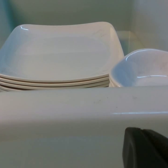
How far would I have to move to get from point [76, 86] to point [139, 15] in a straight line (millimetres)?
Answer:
287 mm.
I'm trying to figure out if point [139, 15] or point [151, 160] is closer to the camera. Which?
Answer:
Point [151, 160].
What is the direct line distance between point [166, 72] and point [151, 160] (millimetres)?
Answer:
214 mm.
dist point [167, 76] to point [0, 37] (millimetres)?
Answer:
352 mm.
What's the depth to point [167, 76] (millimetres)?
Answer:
275 mm.
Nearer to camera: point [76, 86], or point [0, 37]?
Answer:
Point [76, 86].
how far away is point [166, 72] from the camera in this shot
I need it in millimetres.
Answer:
279 mm.
